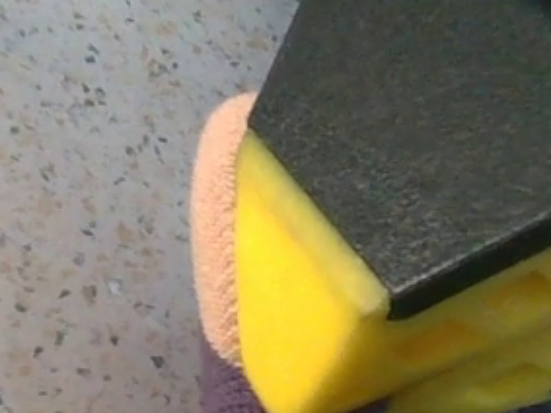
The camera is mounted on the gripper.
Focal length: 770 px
Q1. How far does the surface at 28,228 lie from the point of view of this shot?
[A] 16.3 cm [B] 10.0 cm
A1. [A] 16.3 cm

Q2. Which one is closer up, the surface at 154,94 or the peach cuff near 217,228?
[A] the surface at 154,94 [B] the peach cuff near 217,228
A2. [B] the peach cuff near 217,228

Q3. dist the surface at 28,228 to the peach cuff near 217,228?
[A] 4.5 cm [B] 6.5 cm
A3. [B] 6.5 cm

Q4. Can you tell how far the surface at 113,158 is from the camera?
[A] 59.3 cm [B] 32.8 cm [C] 107.2 cm [D] 18.2 cm
A4. [D] 18.2 cm

